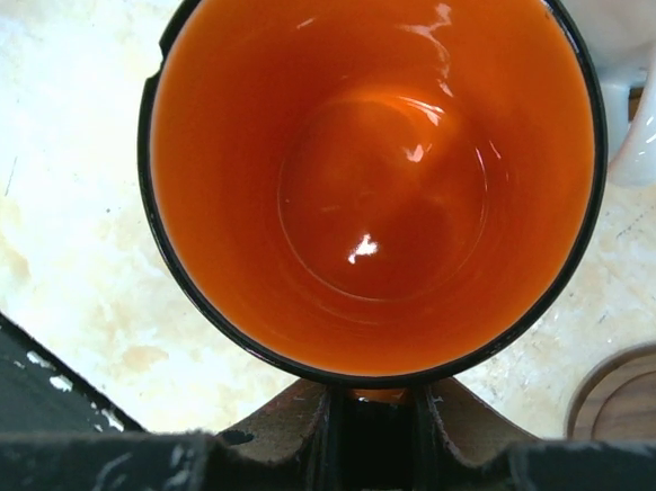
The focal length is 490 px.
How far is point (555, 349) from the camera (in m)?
0.236
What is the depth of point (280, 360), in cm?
9.3
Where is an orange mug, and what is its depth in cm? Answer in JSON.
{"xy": [372, 140], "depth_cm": 15.9}
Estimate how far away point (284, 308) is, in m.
0.120
